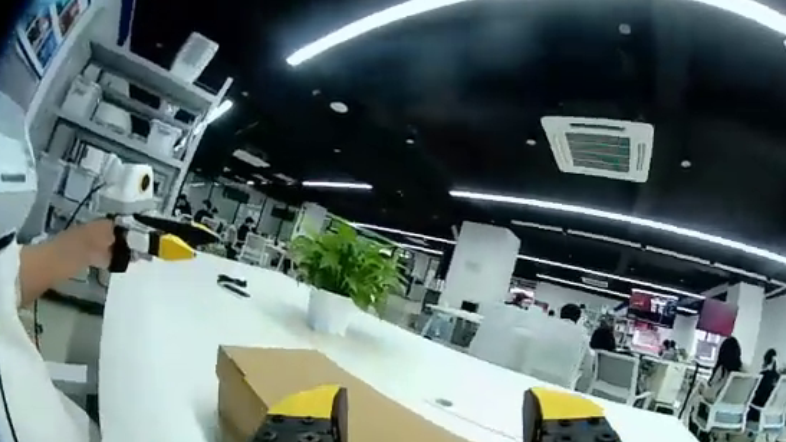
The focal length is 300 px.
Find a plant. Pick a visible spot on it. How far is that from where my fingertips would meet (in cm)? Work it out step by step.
Where the fingertips would meet: at (449, 377), depth ≈ 12.8 cm
Plant: at (341, 279), depth ≈ 83.4 cm
Forward = object depth - fingertip depth = 83.4 - 12.8 = 70.6 cm
Right of the fingertips ≈ -24.7 cm
Down from the fingertips ≈ 1.5 cm
Distance = sqrt(forward^2 + right^2 + down^2) = sqrt(70.6^2 + (-24.7)^2 + 1.5^2) = 74.8 cm
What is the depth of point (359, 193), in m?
5.379
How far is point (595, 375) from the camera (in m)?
2.289
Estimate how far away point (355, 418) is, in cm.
24.7
